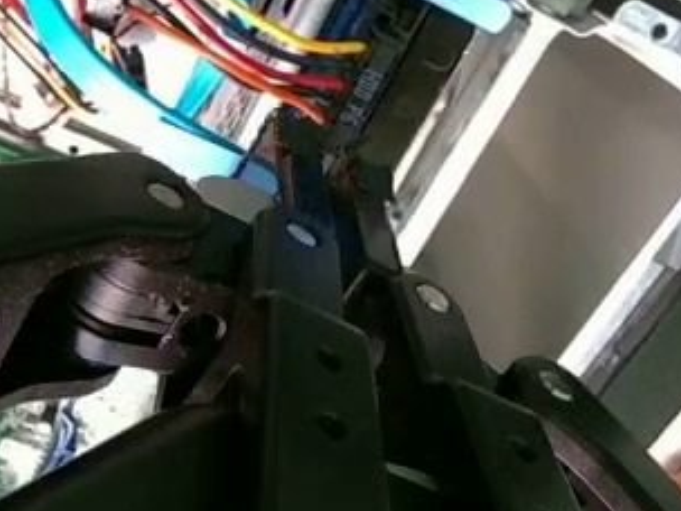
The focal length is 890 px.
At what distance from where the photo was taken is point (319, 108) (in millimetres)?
169

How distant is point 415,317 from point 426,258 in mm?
215

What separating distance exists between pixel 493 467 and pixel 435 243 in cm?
24.5

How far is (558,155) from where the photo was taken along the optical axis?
270 mm

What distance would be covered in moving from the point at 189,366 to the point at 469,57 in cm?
9.3

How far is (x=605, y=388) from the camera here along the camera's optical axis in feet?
0.625

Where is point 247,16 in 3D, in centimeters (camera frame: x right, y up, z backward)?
(-1.6, 4.2, -15.5)

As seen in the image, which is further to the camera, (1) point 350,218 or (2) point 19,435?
(2) point 19,435

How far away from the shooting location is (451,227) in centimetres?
32.6

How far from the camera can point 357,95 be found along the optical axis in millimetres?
165

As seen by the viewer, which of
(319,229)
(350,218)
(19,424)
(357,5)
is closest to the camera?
(319,229)

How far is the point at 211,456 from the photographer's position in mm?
83

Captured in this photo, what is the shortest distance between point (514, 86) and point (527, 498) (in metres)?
0.106

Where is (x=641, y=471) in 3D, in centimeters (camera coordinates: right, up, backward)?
(3.8, -2.8, -11.6)

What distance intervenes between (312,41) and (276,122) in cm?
1.6

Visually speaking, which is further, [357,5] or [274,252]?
[357,5]

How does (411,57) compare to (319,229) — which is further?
(411,57)

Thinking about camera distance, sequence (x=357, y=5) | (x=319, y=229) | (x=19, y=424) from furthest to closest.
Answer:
(x=19, y=424) → (x=357, y=5) → (x=319, y=229)

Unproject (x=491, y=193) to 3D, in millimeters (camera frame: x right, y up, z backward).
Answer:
(51, 21, -305)

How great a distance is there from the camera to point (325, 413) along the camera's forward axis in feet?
0.277

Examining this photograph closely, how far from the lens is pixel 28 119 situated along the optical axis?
30.9 cm

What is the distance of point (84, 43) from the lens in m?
0.150

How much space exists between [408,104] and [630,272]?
0.057 meters
